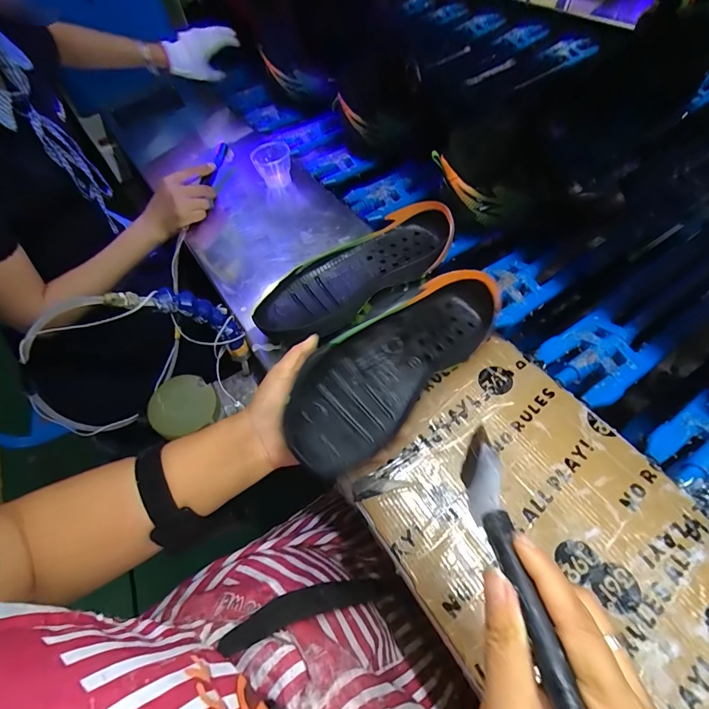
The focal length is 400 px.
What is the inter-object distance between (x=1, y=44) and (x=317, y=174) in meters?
0.444

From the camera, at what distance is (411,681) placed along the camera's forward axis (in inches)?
14.78

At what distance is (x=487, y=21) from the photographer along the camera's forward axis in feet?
3.669

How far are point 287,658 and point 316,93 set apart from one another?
959 mm

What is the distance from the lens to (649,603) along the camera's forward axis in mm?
296

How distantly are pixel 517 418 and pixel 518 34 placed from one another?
112.0 centimetres

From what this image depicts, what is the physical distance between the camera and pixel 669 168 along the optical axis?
637 millimetres

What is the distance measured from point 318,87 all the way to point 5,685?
0.986 meters

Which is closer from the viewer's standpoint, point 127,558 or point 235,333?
point 127,558

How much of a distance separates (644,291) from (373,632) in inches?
20.57

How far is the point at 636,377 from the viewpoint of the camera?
17.65 inches

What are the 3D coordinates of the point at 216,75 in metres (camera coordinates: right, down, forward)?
(-0.292, -0.588, 0.834)

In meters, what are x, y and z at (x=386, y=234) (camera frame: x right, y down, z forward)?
(0.042, -0.161, 0.530)

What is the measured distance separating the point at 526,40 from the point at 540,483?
3.818 feet

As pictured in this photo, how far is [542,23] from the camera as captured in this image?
1.050 meters

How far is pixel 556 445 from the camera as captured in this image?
37.1 centimetres

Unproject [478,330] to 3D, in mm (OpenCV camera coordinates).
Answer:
(132, -26, 422)

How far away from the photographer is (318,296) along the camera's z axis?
1.654 feet

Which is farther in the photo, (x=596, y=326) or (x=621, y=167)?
(x=621, y=167)

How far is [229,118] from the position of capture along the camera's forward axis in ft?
2.962

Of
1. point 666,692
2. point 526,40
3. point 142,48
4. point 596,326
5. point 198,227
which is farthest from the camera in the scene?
point 526,40

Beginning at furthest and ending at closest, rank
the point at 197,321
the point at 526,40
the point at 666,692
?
1. the point at 526,40
2. the point at 197,321
3. the point at 666,692

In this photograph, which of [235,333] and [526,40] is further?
[526,40]
